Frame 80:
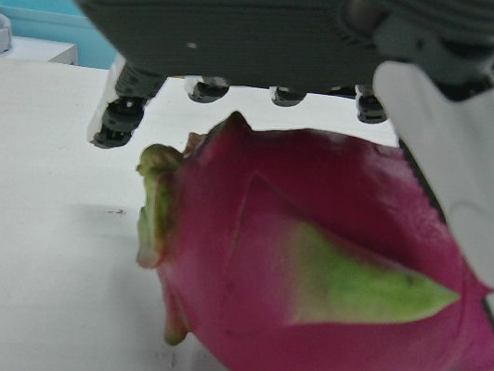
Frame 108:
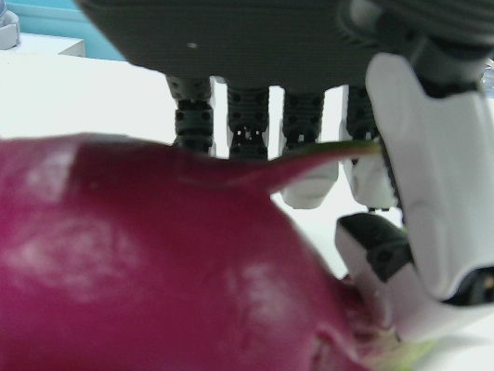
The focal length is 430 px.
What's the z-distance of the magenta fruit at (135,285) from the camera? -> 3.4 inches
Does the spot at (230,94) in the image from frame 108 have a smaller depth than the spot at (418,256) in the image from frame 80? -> no
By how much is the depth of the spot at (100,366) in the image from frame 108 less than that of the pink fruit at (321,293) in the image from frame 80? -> 1.1 inches
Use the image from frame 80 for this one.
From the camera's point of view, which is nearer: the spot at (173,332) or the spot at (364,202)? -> the spot at (364,202)
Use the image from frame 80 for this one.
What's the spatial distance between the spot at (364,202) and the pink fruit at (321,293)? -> 1.1 inches
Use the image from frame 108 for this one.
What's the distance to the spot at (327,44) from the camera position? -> 3.5 inches
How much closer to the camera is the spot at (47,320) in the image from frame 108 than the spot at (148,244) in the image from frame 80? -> 2.5 inches
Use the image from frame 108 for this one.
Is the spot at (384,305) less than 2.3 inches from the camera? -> no
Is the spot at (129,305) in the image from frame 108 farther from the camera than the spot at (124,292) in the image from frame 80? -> no
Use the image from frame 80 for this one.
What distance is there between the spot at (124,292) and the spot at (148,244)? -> 3.4 inches
